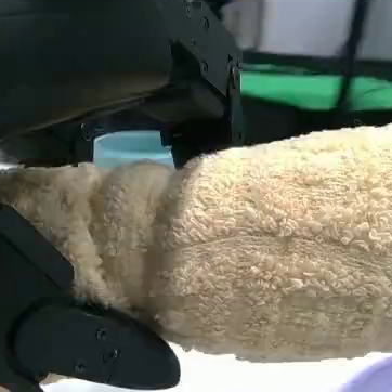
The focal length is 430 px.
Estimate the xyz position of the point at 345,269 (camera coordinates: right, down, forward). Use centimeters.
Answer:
(3.3, 1.6, 9.4)

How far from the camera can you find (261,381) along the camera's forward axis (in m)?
0.245

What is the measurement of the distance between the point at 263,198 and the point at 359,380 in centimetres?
17.8

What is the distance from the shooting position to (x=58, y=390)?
0.749ft

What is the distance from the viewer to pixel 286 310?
0.314ft

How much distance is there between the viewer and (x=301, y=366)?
0.260 m

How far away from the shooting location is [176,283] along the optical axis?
3.72 inches

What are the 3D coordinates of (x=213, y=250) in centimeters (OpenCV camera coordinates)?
(0.4, 1.2, 9.5)

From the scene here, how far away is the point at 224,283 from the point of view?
94 mm

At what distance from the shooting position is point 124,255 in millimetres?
98

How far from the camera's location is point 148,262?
0.098 metres

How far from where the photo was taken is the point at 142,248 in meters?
0.098

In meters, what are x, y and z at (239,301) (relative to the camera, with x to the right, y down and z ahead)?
(0.010, 0.023, 0.095)
